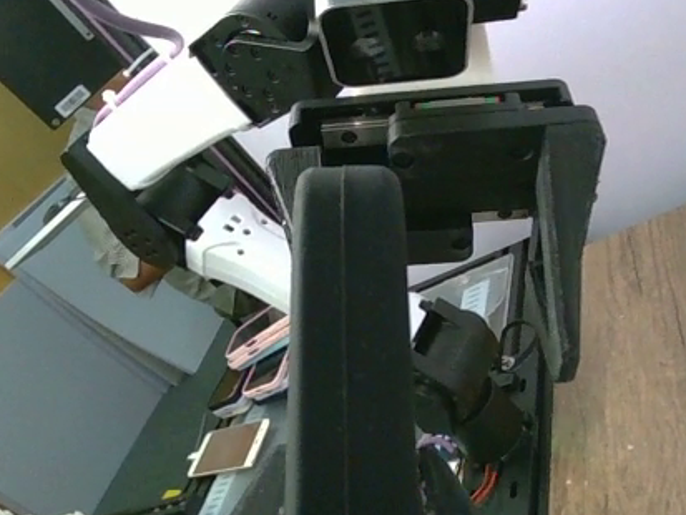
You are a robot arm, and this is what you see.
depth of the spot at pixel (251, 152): 833 millimetres.
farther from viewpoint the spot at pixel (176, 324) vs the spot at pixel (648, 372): The spot at pixel (176, 324).
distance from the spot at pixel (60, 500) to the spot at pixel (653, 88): 3138 millimetres.
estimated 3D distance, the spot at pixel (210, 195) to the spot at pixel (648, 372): 390 millimetres.
